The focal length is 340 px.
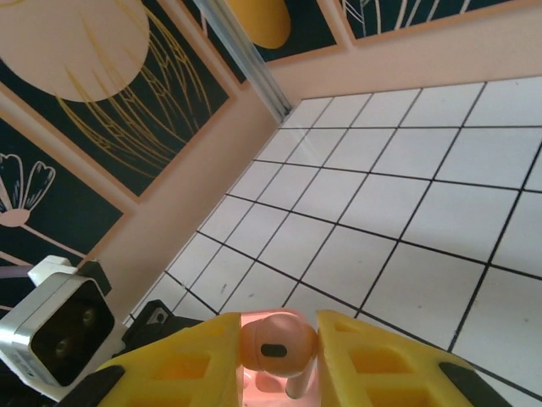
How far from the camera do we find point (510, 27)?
0.43 m

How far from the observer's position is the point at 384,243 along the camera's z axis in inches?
16.60

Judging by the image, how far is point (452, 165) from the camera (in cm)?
43.9

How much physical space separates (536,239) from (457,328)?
0.12m

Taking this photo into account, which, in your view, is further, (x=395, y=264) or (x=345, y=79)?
(x=345, y=79)

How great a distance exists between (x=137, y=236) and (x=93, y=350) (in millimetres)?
548

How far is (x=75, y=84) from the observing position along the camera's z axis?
0.59 metres

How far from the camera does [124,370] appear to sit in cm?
6.3

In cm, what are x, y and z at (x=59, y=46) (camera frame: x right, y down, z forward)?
(-36.0, -27.4, 56.4)

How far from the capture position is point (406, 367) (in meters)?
0.06

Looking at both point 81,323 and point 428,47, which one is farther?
point 428,47

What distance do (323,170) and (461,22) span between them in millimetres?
288

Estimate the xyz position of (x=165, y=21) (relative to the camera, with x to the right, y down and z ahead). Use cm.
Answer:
(-21.0, -37.0, 66.2)

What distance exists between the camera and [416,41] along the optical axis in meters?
0.52

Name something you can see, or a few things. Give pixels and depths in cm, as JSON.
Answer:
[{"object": "earbud", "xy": [275, 343], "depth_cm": 8.4}]

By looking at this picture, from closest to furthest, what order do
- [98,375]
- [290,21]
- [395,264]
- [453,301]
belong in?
[98,375] → [453,301] → [395,264] → [290,21]

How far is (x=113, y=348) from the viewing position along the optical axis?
0.20 meters

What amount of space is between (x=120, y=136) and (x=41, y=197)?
6.91 inches
